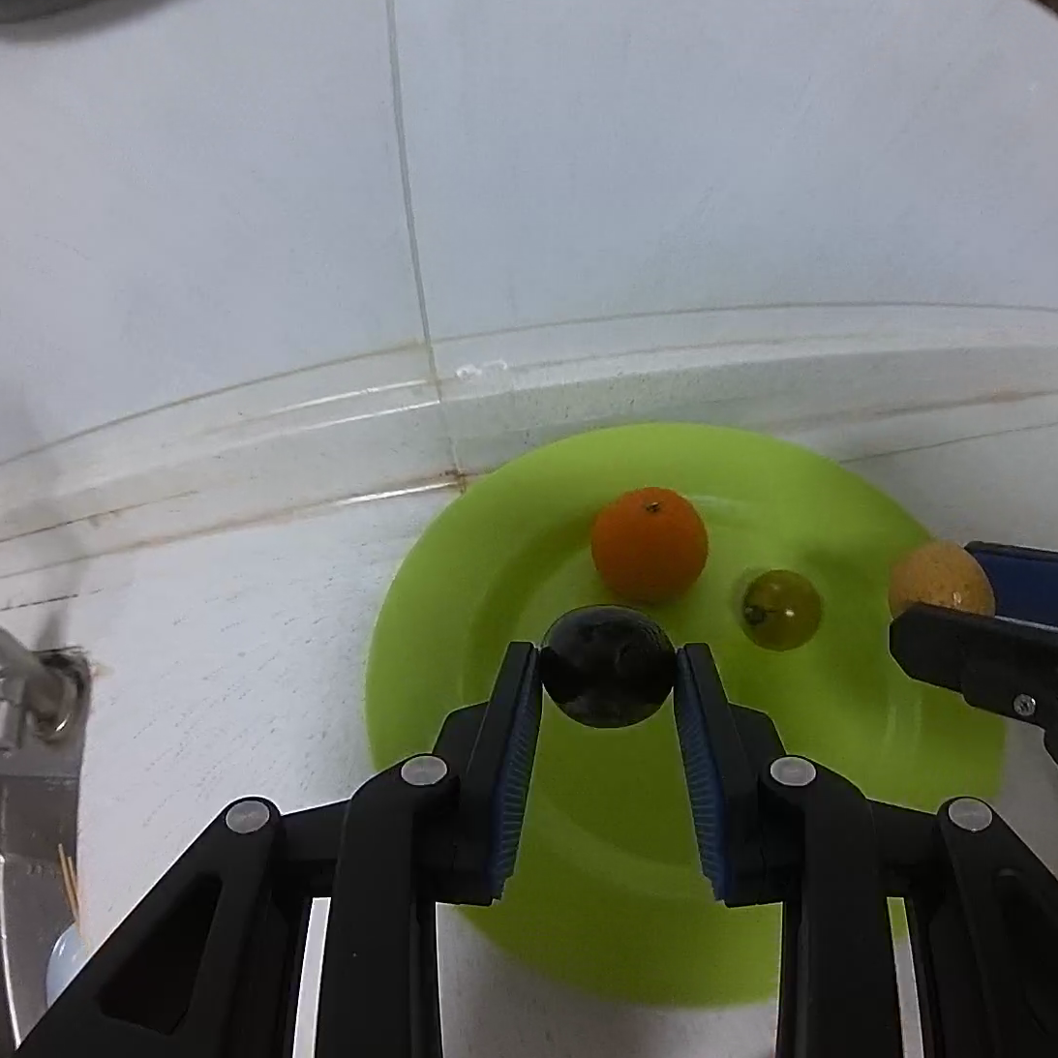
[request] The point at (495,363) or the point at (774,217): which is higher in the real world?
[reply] point at (774,217)
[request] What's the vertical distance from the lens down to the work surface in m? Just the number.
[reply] 0.188
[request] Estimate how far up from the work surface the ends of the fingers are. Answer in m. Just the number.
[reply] 0.067
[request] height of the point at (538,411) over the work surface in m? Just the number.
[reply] 0.031
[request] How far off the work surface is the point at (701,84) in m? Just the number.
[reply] 0.163
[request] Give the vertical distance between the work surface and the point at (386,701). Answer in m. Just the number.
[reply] 0.021
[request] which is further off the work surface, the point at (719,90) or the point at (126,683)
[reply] point at (719,90)
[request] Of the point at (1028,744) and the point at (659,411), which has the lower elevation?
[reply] point at (1028,744)
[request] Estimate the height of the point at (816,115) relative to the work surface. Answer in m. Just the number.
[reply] 0.155
